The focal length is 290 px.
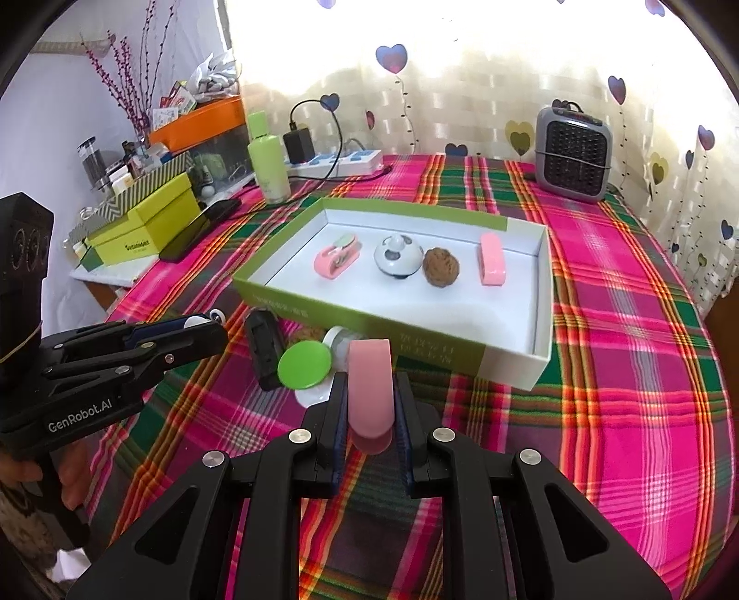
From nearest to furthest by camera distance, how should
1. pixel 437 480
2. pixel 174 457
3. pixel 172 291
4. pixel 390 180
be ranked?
pixel 437 480 < pixel 174 457 < pixel 172 291 < pixel 390 180

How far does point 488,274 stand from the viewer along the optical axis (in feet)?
0.674

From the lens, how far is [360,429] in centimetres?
9.9

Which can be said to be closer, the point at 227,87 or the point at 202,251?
the point at 202,251

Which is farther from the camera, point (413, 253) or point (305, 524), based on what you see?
point (413, 253)

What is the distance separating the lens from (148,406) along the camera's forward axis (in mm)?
183

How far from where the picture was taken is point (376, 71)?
406 millimetres

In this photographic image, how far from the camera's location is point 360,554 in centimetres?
10.4

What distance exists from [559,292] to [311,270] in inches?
8.91

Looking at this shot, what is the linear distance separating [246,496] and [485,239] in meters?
0.238

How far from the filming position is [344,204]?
0.971 feet

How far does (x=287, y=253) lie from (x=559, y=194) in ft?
1.261

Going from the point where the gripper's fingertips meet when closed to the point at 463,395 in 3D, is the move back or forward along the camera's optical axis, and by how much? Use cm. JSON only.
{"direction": "forward", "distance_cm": 3.0}

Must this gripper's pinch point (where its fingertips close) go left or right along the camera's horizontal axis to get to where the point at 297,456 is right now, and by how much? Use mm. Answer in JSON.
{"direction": "left", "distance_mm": 21}

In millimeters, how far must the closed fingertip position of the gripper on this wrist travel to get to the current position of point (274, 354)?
81

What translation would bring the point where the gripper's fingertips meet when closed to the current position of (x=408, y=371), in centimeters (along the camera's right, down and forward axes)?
(2.6, 0.3, 5.0)

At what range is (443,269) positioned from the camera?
210 millimetres

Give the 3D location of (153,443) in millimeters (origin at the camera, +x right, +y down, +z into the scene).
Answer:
(-168, 105, 158)

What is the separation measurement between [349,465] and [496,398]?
0.311 feet

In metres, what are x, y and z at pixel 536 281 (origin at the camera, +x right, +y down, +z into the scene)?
(0.144, -0.024, 0.211)

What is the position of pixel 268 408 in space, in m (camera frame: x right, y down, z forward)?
(-0.066, 0.066, 0.174)

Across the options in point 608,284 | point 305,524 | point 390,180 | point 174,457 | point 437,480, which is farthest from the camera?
point 390,180

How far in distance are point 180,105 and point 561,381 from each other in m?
0.780

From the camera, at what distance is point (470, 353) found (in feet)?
0.496

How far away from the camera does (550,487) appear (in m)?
0.052

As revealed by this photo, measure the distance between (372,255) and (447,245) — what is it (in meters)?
0.074

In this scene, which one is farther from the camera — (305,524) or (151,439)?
(151,439)
